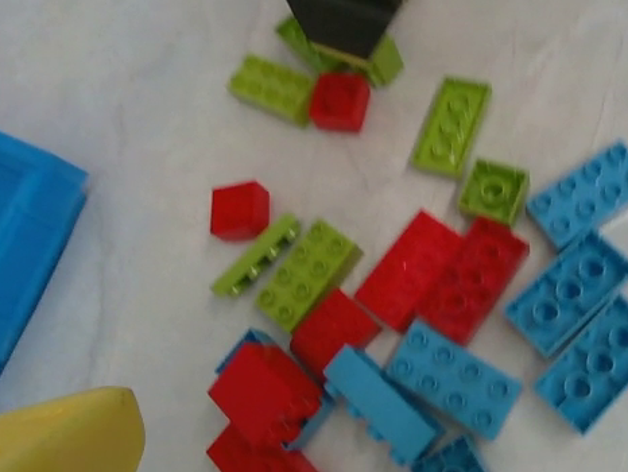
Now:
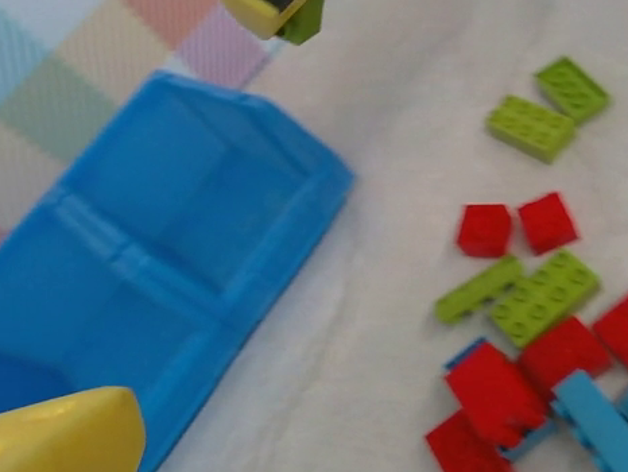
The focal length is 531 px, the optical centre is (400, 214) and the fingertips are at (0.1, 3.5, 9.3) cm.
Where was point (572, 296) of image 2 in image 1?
[332, 268]
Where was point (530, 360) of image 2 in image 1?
[300, 344]
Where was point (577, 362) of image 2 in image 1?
[343, 337]
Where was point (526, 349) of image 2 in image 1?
[295, 333]
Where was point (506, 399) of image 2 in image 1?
[273, 399]
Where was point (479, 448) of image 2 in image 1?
[260, 450]
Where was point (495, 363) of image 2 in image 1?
[256, 365]
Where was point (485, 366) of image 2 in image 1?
[247, 370]
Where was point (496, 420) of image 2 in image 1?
[266, 423]
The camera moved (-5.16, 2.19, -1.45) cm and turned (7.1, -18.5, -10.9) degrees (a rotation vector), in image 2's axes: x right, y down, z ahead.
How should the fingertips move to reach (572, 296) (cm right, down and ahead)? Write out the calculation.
Match in image 1: (332, 268)
Lens distortion: small
Without the rotation = (332, 268) rotated by (-7.1, 18.5, 10.9) degrees = (489, 339)
Parallax in x = 489 - 572 = -83 px
Pixels from centre = 489 - 400 = 89 px
Depth = (focal length × move right - pixels from centre × move ahead) / parallax = (531 × (-5.16) - 89 × (-1.45)) / (-83) = (-2739.96 - (-129.05)) / (-83) = -2610.91 / (-83) = 31.5 cm
Right of the camera = (x - centre x) × depth / focal length = (572 - 400) × 31.5 / 531 = 10.2 cm
Down from the camera = (y - centre y) × depth / focal length = (296 - 214) × 31.5 / 531 = 4.9 cm
From the fingertips = (right, down, depth) - fingertips = (10.2, 4.9, 31.5) - (0.1, 3.5, 9.3) = (10.1, 1.4, 22.2) cm
Between the fingers? no
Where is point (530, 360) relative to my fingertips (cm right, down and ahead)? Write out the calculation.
Match in image 1: (300, 344)
Lens distortion: small
Without the rotation = (300, 344) rotated by (-7.1, 18.5, 10.9) degrees = (442, 408)
Parallax in x = 442 - 530 = -88 px
Pixels from centre = 442 - 400 = 42 px
Depth = (focal length × move right - pixels from centre × move ahead) / parallax = (531 × (-5.16) - 42 × (-1.45)) / (-88) = (-2739.96 - (-60.9)) / (-88) = -2679.06 / (-88) = 30.4 cm
Right of the camera = (x - centre x) × depth / focal length = (530 - 400) × 30.4 / 531 = 7.4 cm
Down from the camera = (y - centre y) × depth / focal length = (360 - 214) × 30.4 / 531 = 8.4 cm
From the fingertips = (right, down, depth) - fingertips = (7.4, 8.4, 30.4) - (0.1, 3.5, 9.3) = (7.3, 4.9, 21.1) cm
Between the fingers? no
